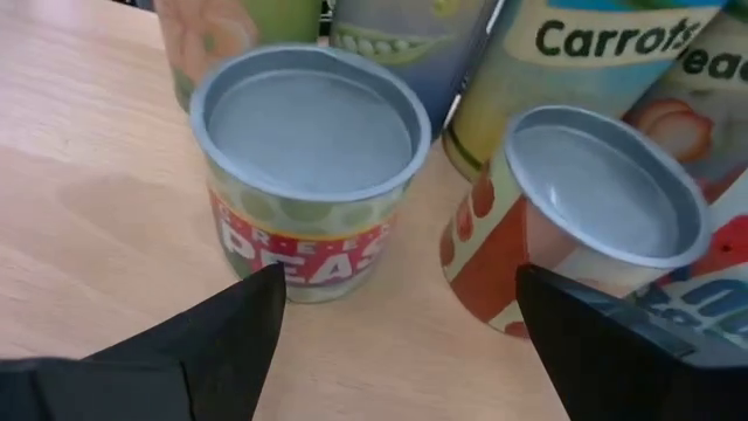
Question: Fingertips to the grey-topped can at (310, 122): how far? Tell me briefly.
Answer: The gap from the gripper tips to the grey-topped can at (310, 122) is around 5.2 cm.

